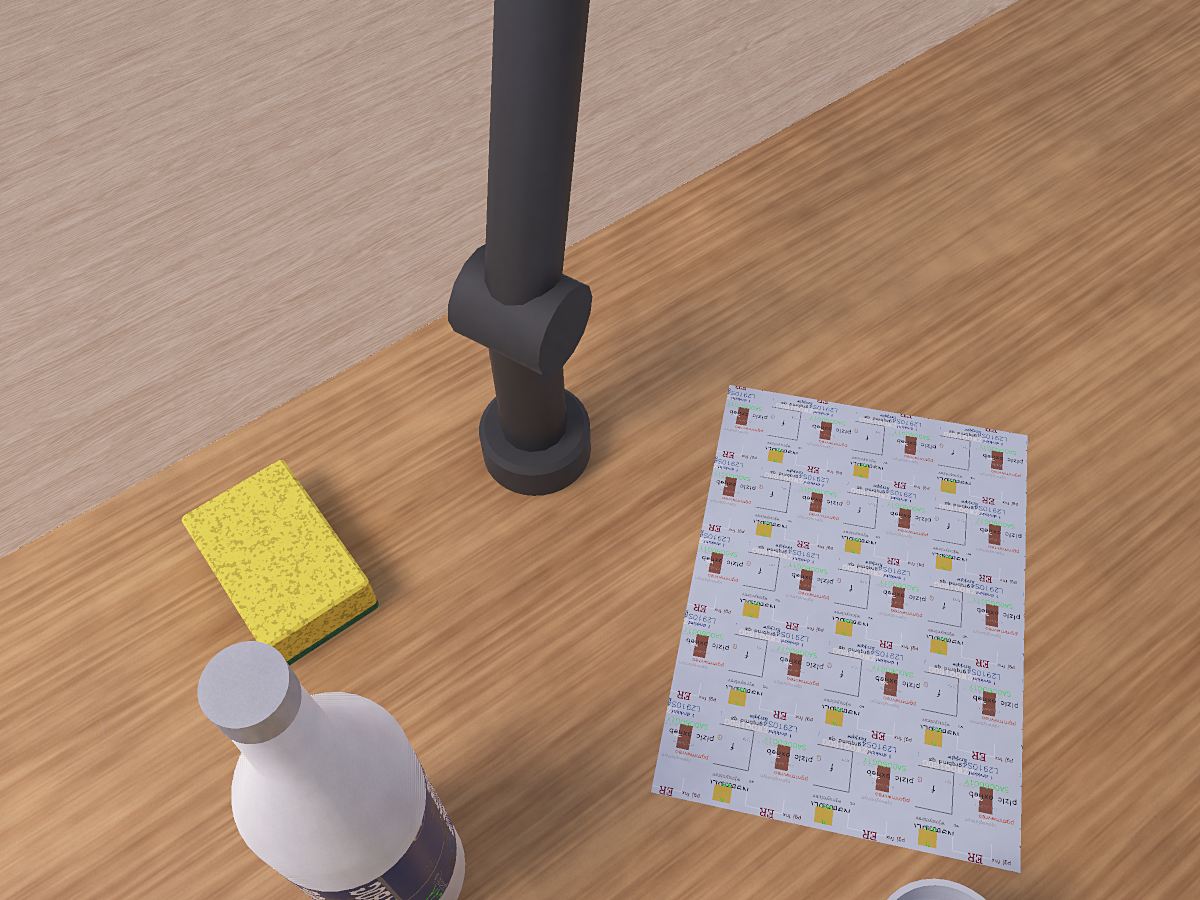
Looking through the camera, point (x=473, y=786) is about 0.641 metres away.
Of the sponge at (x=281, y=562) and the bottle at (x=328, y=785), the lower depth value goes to the bottle.
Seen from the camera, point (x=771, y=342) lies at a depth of 0.811 metres.
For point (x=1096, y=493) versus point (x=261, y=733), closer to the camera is point (x=261, y=733).
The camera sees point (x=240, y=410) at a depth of 1.667 metres.
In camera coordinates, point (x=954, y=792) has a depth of 0.635 metres.
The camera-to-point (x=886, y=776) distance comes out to 0.640 metres.
